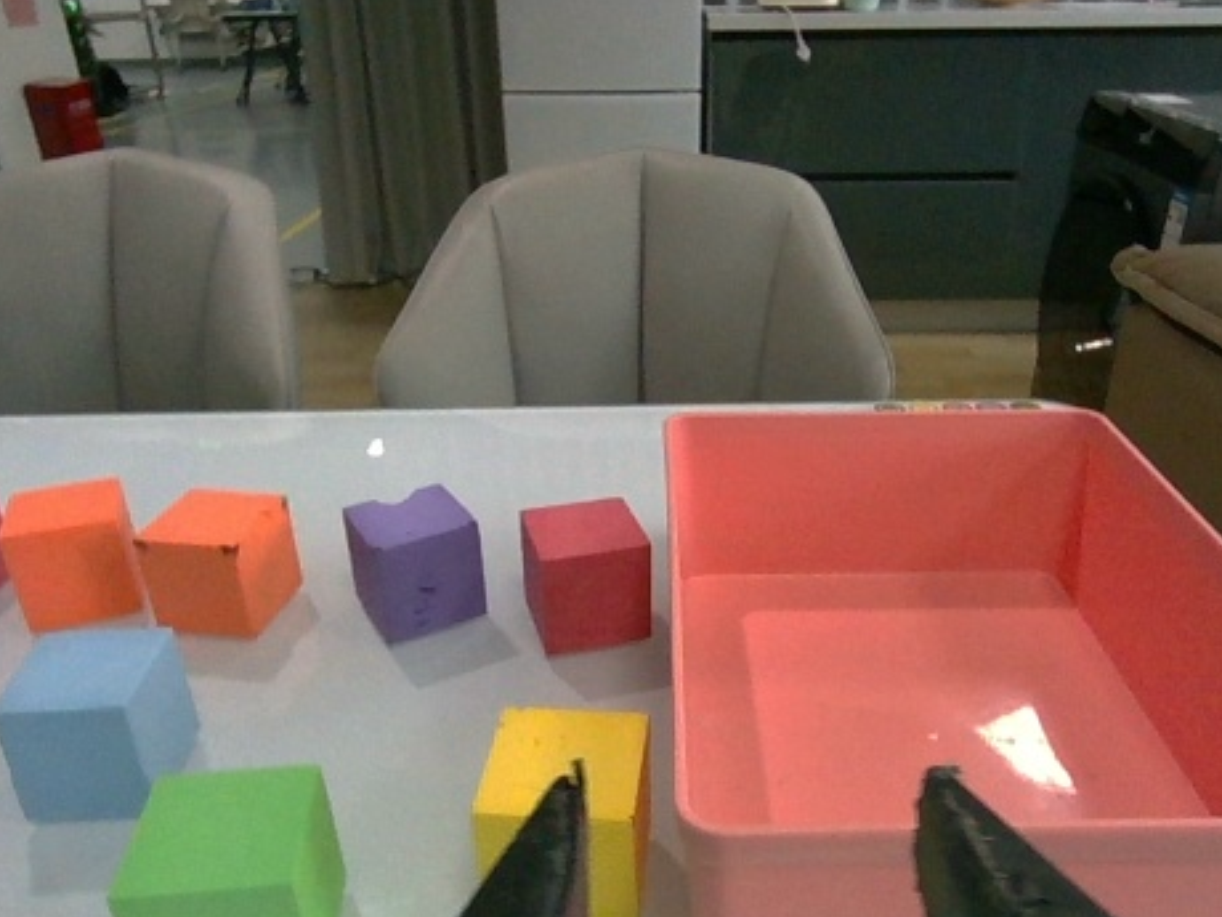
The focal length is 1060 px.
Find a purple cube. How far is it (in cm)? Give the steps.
Position in the image: (415, 551)
Opposite edges: (402, 503), (435, 629)
Size in the image = sqrt((435 - 402)**2 + (629 - 503)**2) = 130 px
Real size ~ 7.2 cm
Depth = focal length * real size / size in the image = 1060 * 7.2 / 130 = 58.7 cm
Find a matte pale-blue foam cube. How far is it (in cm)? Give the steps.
Position in the image: (96, 718)
Opposite edges: (92, 630), (98, 816)
Size in the image = sqrt((98 - 92)**2 + (816 - 630)**2) = 186 px
Real size ~ 8.2 cm
Depth = focal length * real size / size in the image = 1060 * 8.2 / 186 = 46.7 cm
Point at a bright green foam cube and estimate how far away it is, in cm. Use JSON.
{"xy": [232, 875], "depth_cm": 35.4}
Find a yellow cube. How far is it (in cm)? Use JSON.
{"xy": [540, 742], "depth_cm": 41.2}
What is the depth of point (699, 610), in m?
0.61
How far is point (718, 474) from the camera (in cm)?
60.8
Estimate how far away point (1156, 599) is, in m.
0.51
